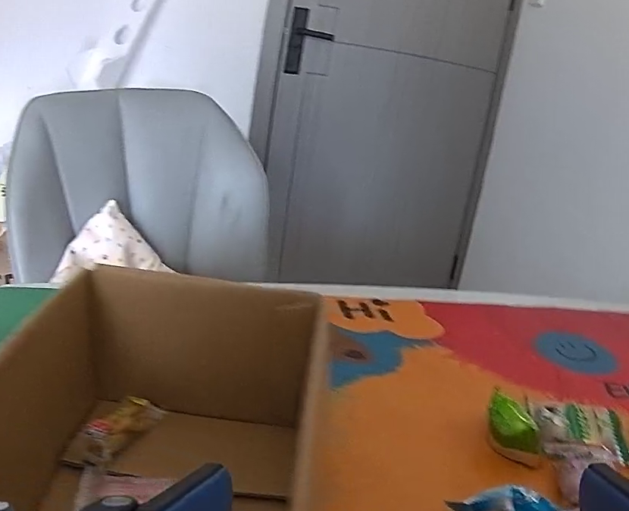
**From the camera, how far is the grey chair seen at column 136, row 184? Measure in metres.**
0.956 metres

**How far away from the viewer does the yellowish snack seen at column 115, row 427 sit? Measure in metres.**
0.311 metres

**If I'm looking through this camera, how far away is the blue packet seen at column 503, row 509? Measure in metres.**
0.276 metres

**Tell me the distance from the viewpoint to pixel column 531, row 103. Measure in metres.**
1.762 metres

